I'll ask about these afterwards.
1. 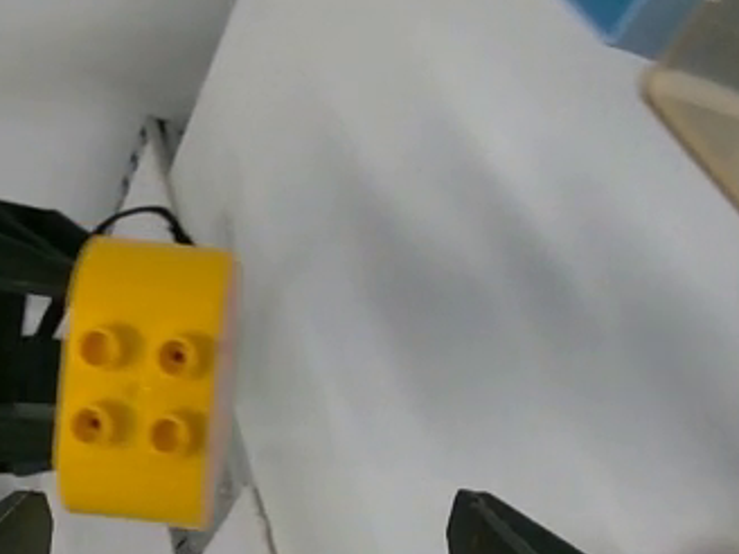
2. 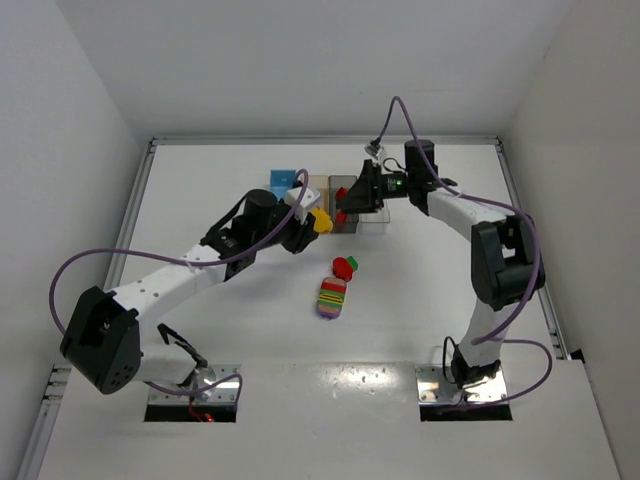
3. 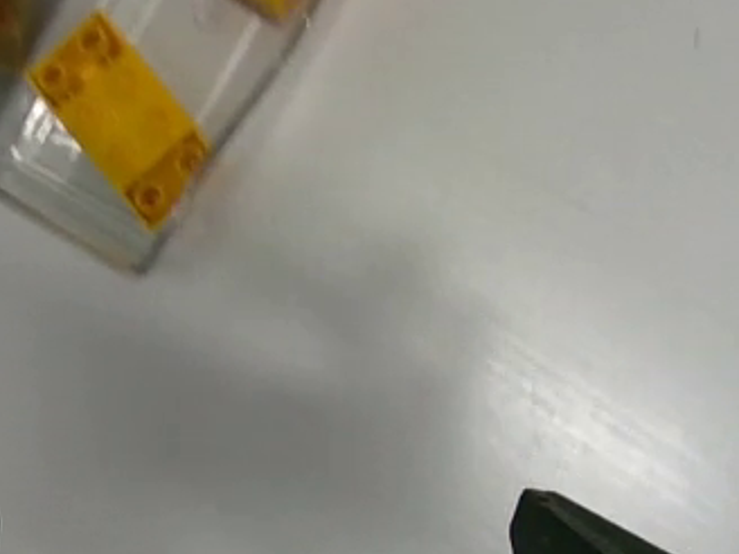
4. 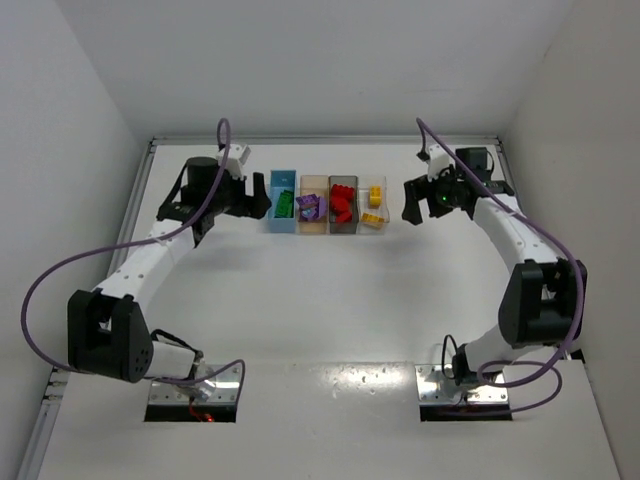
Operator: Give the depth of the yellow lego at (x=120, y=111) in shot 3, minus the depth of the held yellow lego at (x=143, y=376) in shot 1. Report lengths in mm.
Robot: 92 millimetres.
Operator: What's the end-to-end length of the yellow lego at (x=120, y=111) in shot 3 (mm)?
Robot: 59 millimetres.
